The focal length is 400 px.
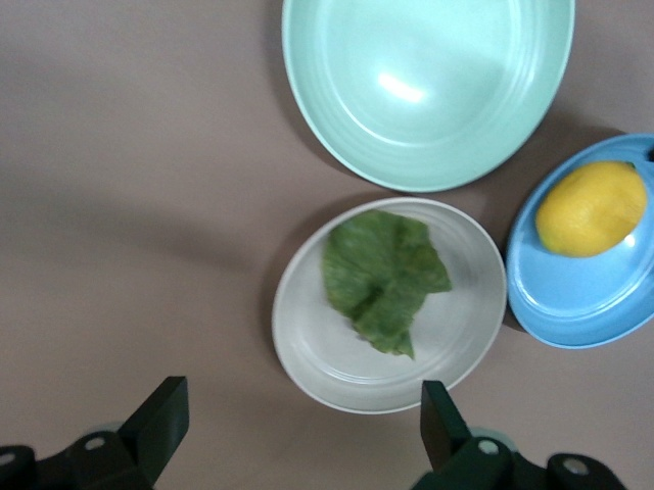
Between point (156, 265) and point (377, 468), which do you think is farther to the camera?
point (377, 468)

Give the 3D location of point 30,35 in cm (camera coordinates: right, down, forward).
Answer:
(-18.1, -12.9, 23.7)

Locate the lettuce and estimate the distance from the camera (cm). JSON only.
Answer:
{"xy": [383, 276], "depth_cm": 30.3}

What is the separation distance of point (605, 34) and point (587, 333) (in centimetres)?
26.2

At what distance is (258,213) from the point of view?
0.981 ft

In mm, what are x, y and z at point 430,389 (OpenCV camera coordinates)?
(35, 49, 138)

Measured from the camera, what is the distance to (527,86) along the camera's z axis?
0.288m

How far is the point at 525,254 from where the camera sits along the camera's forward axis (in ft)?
1.143

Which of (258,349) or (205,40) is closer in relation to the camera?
(205,40)

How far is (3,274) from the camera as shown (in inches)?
11.01

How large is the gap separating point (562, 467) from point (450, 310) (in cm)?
26.7

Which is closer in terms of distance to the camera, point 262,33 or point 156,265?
point 262,33

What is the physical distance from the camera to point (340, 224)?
0.292 metres

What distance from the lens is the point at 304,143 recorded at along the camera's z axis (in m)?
0.287

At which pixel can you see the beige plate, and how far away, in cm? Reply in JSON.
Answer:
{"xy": [460, 326], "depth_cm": 36.1}

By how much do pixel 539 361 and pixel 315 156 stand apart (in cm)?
31.0

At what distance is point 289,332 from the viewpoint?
316 mm

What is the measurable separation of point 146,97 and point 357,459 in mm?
376

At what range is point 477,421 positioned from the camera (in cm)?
41.5
